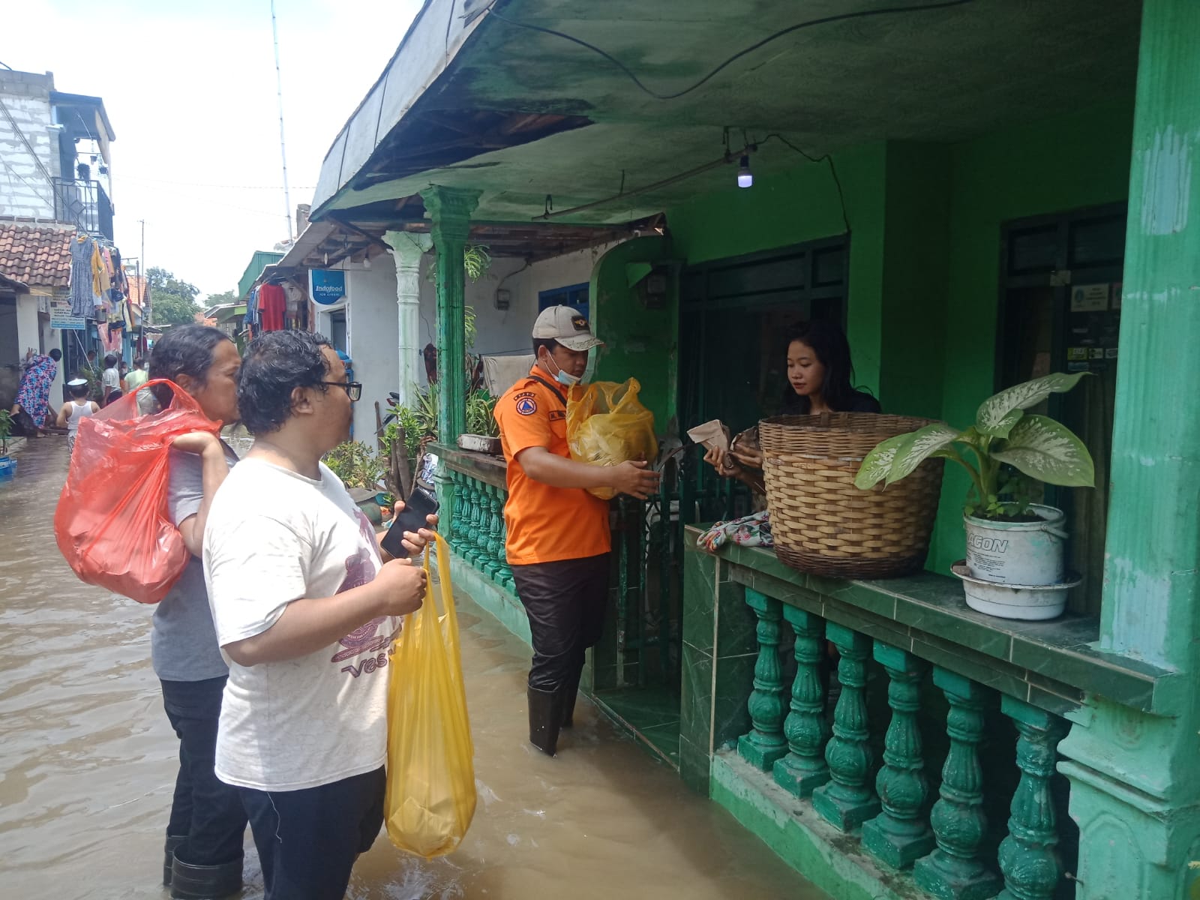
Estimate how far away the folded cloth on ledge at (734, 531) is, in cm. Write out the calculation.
Opposite edges: (696, 541), (770, 529)
True size ≈ 26.2 cm
Size in the image = √((770 − 696)² + (541 − 529)²) = 75 px
Focal length ≈ 850 px
Distance = focal length × true size / size in the image = 850 × 26.2 / 75 = 296.9 cm
